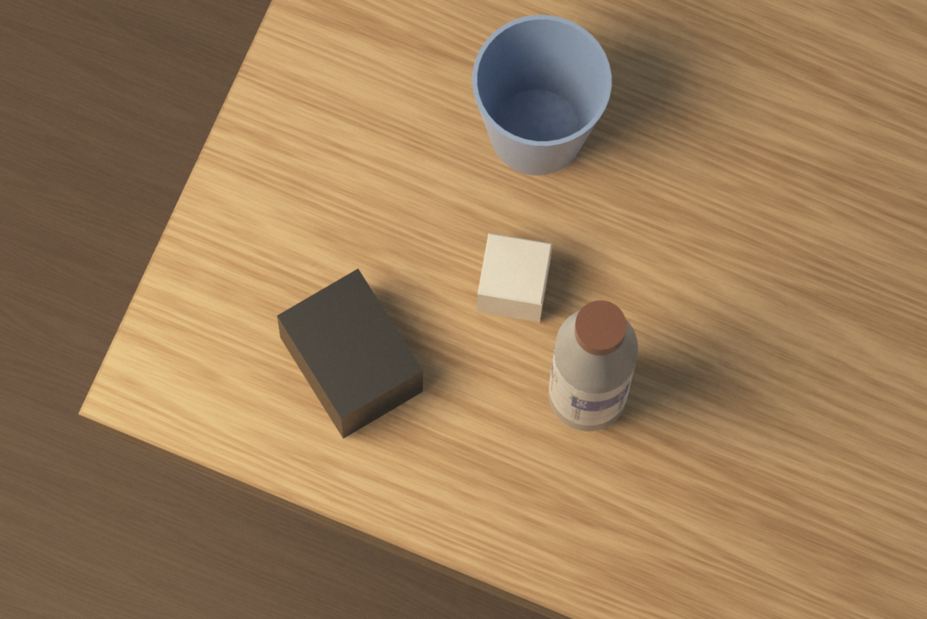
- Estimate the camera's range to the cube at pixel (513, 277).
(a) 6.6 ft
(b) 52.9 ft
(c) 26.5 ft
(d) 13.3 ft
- (a)
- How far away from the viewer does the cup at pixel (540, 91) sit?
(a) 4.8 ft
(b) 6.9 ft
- (b)
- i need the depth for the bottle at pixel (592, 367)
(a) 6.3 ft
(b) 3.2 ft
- (a)
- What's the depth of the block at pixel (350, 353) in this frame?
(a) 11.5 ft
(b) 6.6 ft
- (b)
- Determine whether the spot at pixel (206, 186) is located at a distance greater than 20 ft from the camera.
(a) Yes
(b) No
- (b)
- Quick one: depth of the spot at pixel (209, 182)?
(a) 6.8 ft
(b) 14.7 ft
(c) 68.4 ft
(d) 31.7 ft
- (a)
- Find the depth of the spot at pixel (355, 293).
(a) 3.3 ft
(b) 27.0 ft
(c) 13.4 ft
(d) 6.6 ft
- (d)
